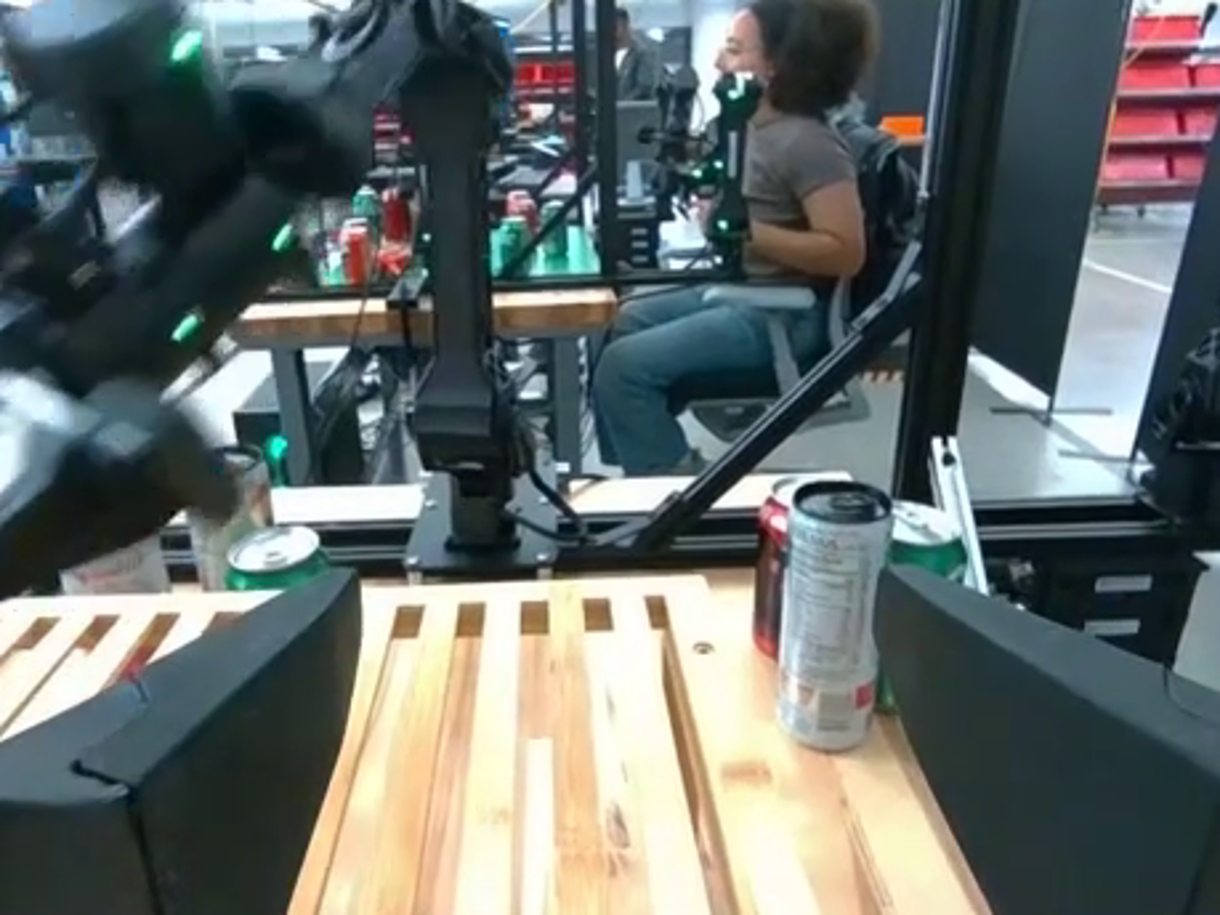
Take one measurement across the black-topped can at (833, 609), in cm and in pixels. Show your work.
Real span ≈ 16.2 cm
Edges: (824, 749), (843, 483)
Span in pixels = √((843 - 824)² + (749 - 483)²) = 267 px
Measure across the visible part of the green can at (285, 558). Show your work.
Real span ≈ 5.7 cm
Edges: (229, 558), (325, 558)
Span in pixels = 325 - 229 = 96 px
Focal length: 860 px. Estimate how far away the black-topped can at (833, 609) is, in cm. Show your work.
Depth = focal length · real span / span in pixels = 860 · 16.2 / 267 = 52.2 cm
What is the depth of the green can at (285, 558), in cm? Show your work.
Depth = focal length · real span / span in pixels = 860 · 5.7 / 96 = 51.1 cm
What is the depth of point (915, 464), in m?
0.710
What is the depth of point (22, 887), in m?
0.048
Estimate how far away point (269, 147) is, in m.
0.367
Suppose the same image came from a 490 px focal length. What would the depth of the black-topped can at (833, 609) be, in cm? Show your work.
Depth = focal length · real span / span in pixels = 490 · 16.2 / 267 = 29.7 cm
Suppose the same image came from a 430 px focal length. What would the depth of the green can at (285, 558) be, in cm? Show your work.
Depth = focal length · real span / span in pixels = 430 · 5.7 / 96 = 25.5 cm
